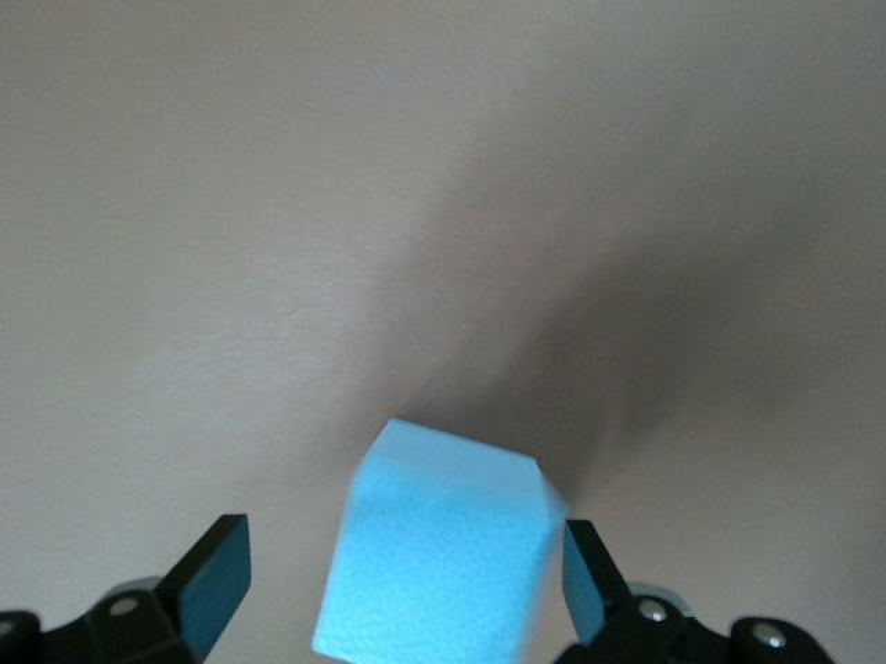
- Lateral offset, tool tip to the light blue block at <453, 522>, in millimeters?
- right: 13 millimeters
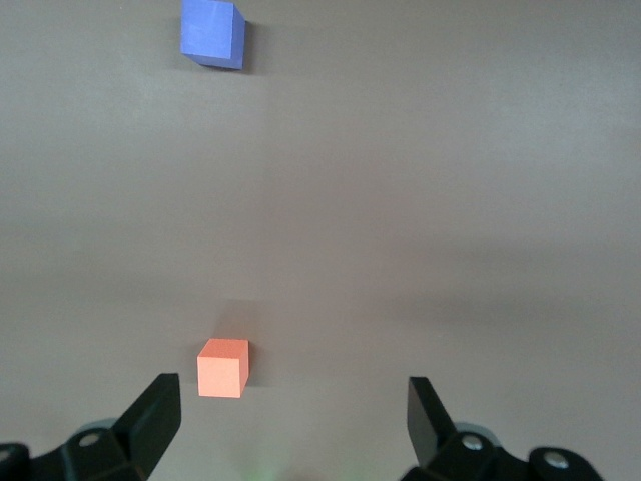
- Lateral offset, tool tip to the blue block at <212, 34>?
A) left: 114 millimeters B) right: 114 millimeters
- A
